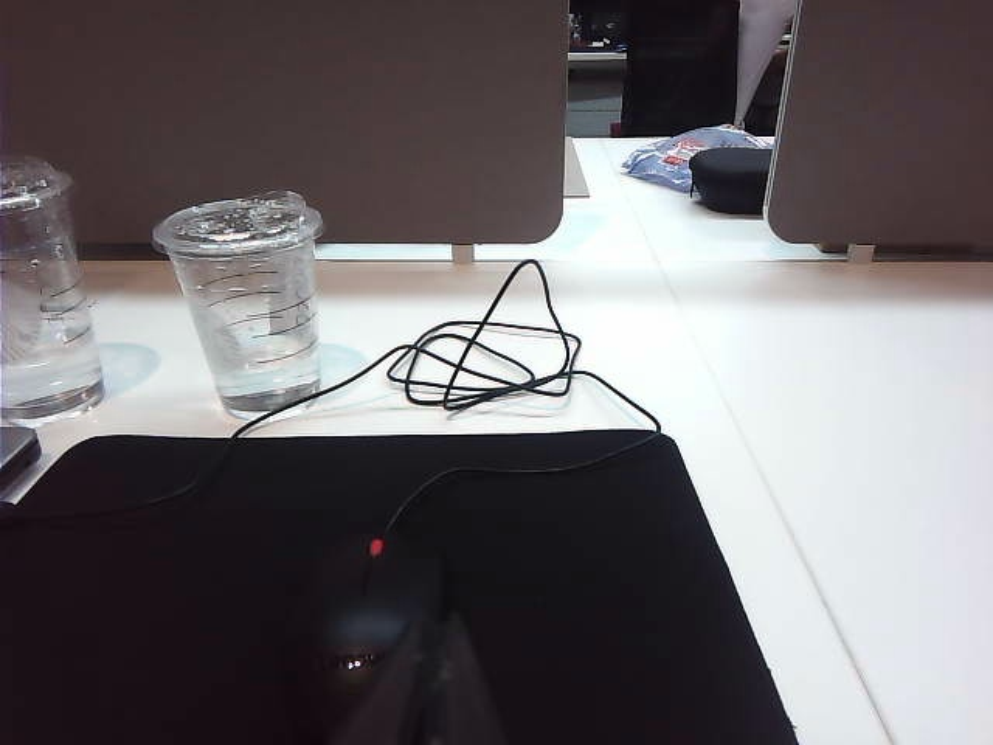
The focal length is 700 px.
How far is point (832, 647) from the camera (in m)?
0.295
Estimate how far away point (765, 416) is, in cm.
45.9
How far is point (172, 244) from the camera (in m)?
0.404
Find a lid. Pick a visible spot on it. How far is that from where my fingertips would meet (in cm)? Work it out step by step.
Where the fingertips would meet: pixel (439, 645), depth ~ 9.6 cm
Lid: pixel (270, 221), depth ~ 42.7 cm
Ahead = object depth - fingertip depth = 42.7 - 9.6 = 33.1 cm
Right of the fingertips ~ -13.3 cm
Down from the fingertips ~ -12.7 cm
Distance = sqrt(ahead**2 + right**2 + down**2) = sqrt(33.1**2 + (-13.3)**2 + (-12.7)**2) = 37.9 cm
